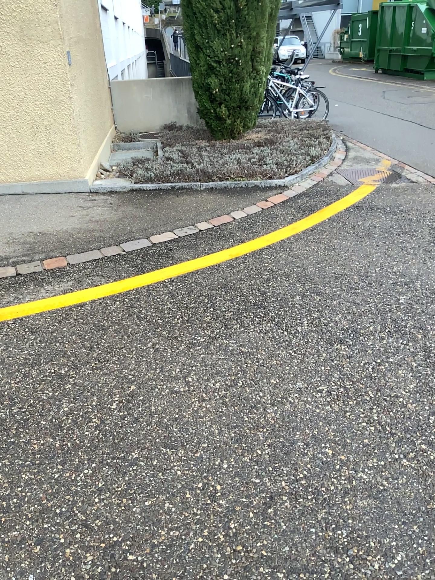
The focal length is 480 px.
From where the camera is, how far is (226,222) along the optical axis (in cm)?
418

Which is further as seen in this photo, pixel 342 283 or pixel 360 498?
pixel 342 283

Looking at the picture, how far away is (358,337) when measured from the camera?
2604 millimetres

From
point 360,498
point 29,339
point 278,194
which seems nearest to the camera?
point 360,498

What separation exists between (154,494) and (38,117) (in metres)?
3.99

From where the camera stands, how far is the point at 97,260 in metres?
3.53

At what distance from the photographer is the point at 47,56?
4.41 metres

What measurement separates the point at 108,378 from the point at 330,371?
1072 mm

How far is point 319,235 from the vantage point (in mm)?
3959

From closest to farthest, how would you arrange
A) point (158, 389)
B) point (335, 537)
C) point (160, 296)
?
point (335, 537) < point (158, 389) < point (160, 296)

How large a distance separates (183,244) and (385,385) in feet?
6.63

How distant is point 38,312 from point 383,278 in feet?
7.31

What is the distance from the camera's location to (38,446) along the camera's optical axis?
6.30 ft

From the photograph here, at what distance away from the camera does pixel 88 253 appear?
11.9 ft

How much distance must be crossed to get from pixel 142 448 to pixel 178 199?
3190 mm

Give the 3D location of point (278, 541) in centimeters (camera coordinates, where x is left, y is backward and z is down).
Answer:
(-20, -157, 84)

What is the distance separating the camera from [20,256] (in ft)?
11.7

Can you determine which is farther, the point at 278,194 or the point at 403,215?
the point at 278,194

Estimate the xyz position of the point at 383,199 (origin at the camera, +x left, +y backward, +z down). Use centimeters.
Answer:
(-164, -475, -83)

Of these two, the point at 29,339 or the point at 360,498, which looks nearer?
the point at 360,498

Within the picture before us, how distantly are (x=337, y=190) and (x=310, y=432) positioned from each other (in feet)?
11.4

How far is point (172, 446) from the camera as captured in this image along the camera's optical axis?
1917mm

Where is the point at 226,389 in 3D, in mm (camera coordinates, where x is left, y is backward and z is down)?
(-46, -2229, 492)
